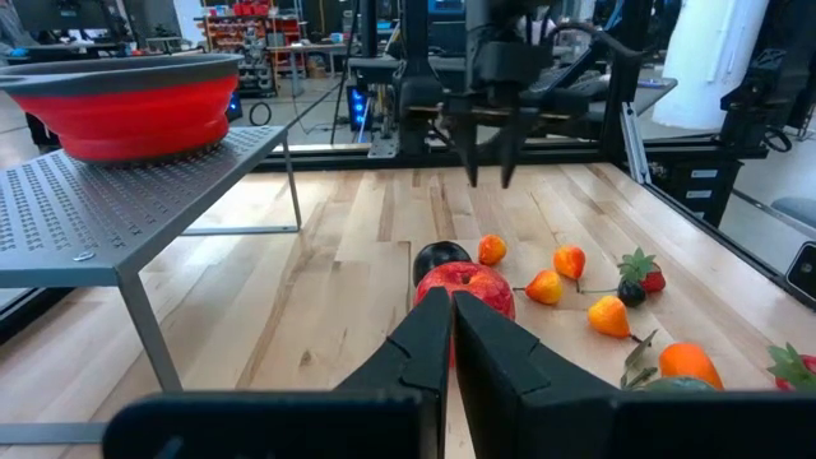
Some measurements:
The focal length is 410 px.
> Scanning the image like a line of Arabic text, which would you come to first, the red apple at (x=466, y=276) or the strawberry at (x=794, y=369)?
the strawberry
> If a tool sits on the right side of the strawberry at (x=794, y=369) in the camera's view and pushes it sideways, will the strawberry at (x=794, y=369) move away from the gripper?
no
